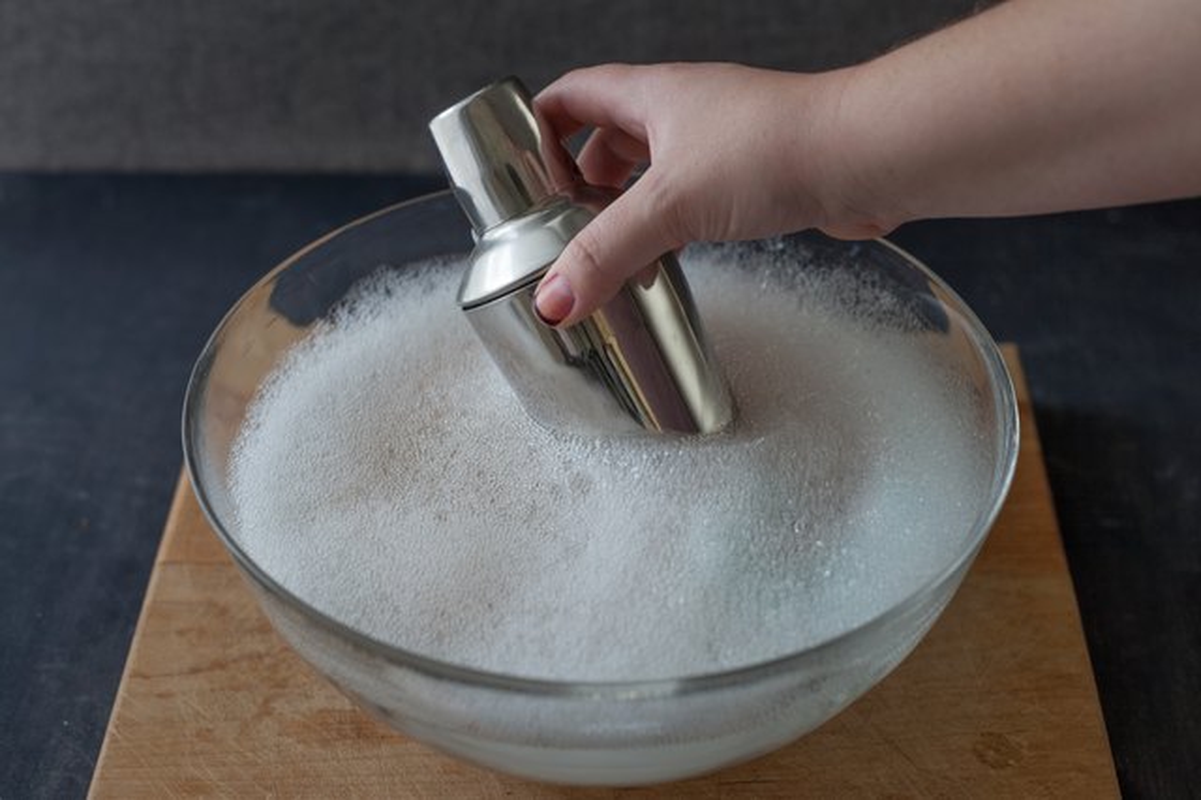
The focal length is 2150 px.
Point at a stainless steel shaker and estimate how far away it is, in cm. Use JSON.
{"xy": [516, 254], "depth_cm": 80.0}
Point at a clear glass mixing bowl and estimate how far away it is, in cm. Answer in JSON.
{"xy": [567, 707], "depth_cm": 70.3}
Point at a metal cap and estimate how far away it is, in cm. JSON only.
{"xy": [500, 154], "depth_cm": 81.1}
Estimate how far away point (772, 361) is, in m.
0.872
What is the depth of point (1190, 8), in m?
0.713
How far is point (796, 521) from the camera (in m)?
0.784
